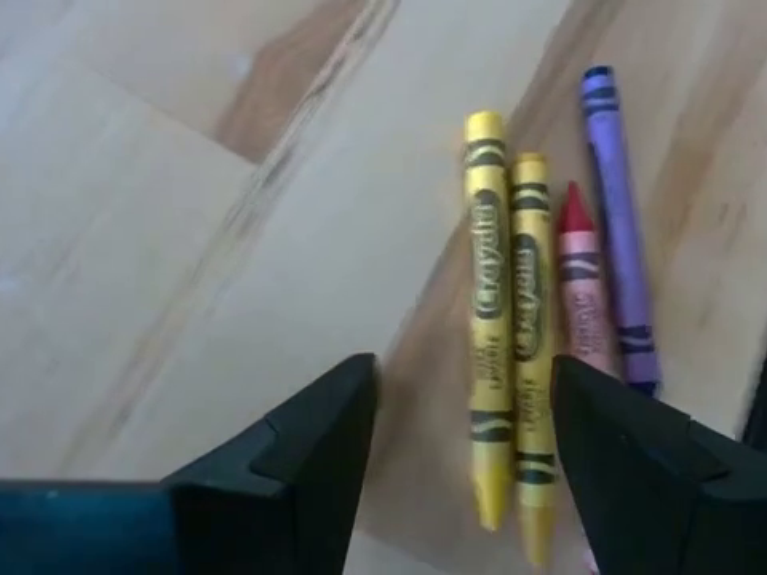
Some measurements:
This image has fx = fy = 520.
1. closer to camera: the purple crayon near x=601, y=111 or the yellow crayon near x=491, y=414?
The yellow crayon
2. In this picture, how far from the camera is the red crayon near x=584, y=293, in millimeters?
Roughly 119 mm
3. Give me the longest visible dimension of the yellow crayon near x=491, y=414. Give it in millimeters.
Roughly 90 mm
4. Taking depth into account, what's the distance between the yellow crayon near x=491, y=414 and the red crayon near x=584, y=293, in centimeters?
Roughly 3.6 cm
